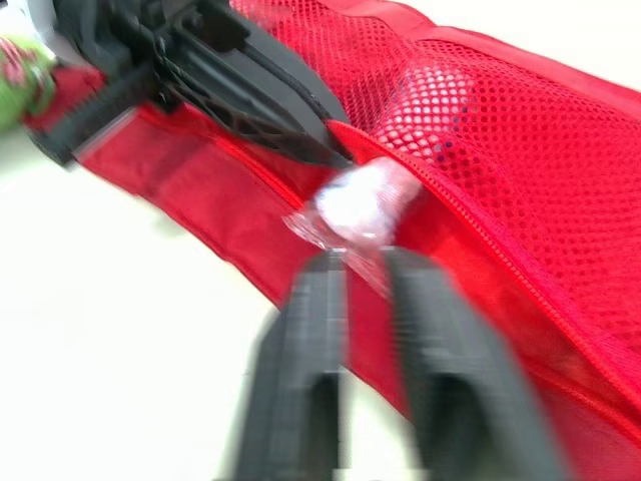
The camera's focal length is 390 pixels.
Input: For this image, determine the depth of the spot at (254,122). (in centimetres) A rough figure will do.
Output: 13 cm
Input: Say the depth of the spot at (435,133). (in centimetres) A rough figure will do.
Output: 14 cm
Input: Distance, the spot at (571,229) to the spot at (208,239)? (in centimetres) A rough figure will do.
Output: 13 cm
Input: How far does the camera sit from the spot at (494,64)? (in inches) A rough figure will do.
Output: 6 in
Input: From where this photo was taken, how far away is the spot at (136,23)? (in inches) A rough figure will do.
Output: 5 in
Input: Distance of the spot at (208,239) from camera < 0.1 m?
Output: No
